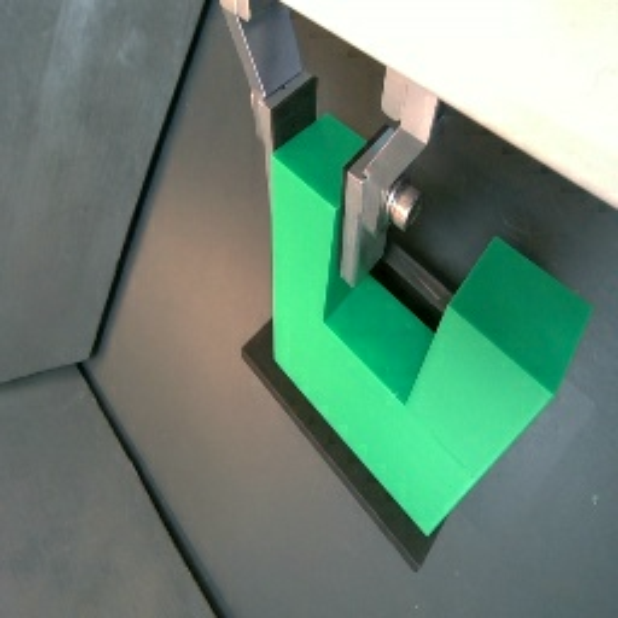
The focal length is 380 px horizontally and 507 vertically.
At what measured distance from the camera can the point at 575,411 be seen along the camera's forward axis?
0.549ft

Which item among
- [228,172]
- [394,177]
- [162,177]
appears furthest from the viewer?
[162,177]

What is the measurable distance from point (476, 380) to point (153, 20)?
0.270 m

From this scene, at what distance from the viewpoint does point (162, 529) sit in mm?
289

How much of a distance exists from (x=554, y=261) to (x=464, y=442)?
0.092 metres

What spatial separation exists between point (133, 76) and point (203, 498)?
235mm

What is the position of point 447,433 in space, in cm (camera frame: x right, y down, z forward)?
(4.9, 3.2, 12.6)

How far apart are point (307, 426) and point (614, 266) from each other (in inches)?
5.79

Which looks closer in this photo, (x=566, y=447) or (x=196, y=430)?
(x=566, y=447)

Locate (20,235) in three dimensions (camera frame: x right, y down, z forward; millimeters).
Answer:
(-219, -43, 290)

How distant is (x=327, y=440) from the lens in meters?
0.189

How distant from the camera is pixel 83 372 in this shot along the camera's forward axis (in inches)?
13.77

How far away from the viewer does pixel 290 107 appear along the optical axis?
0.128m

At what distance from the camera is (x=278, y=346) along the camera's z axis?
18.5 centimetres

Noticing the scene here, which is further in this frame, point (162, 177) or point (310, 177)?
point (162, 177)

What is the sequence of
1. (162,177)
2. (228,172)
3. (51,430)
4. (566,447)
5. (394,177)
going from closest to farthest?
(394,177) → (566,447) → (228,172) → (162,177) → (51,430)

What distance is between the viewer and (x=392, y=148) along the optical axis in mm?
107

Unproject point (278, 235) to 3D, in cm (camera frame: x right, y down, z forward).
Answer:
(-0.9, -2.1, 14.7)

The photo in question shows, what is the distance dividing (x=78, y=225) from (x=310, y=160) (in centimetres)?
24.4

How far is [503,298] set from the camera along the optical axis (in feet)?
0.346

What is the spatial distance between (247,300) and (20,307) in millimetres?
202

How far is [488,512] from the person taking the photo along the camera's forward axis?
0.608ft

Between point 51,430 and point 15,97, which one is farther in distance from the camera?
point 51,430
